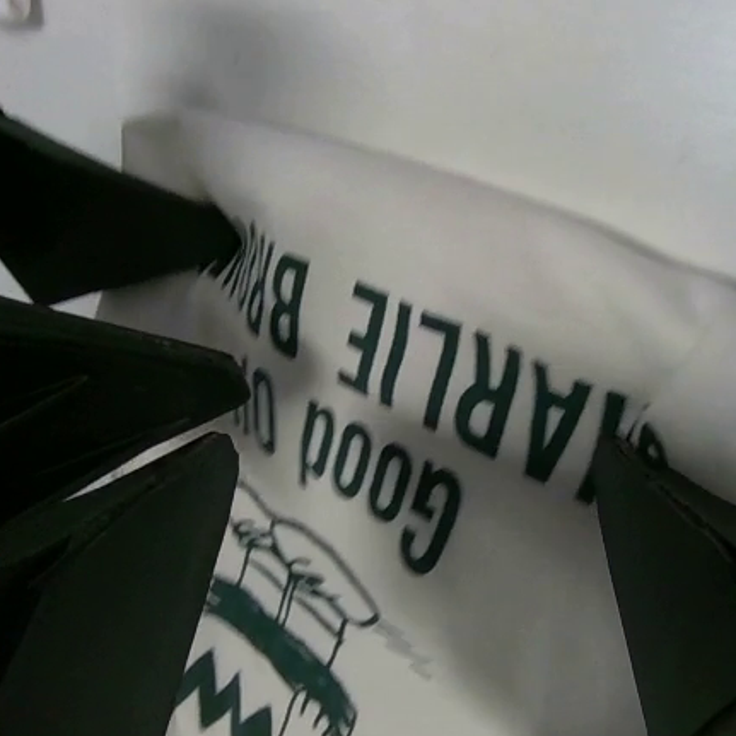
Prompt: Am I, at my fingertips, closer than 50 mm to the cartoon drawing? True or false?
Response: false

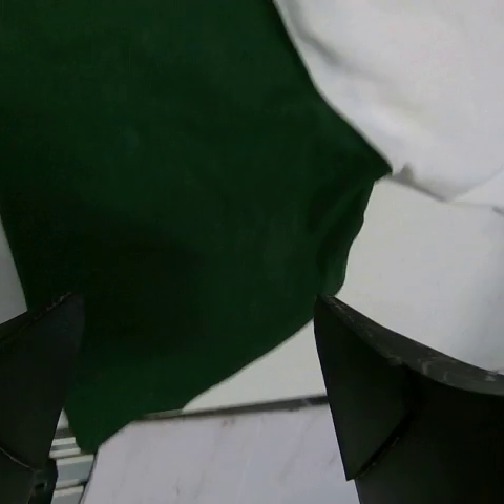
Prompt: Am I, at my fingertips, closer than 110 mm to the green cloth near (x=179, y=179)? True or false?
Response: true

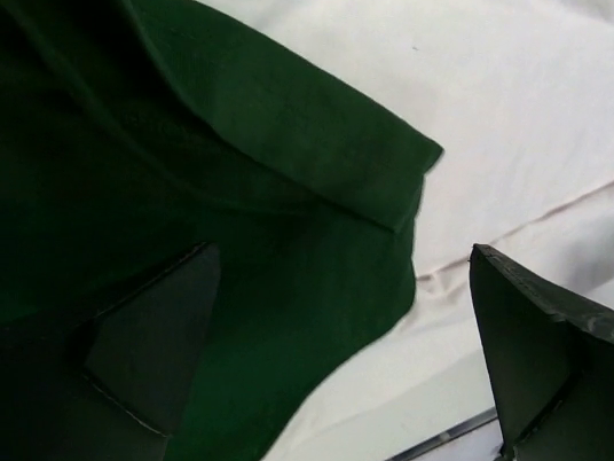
Prompt: Am I, at my fingertips, closer than 30 mm to the green cloth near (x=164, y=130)? True or false?
Response: false

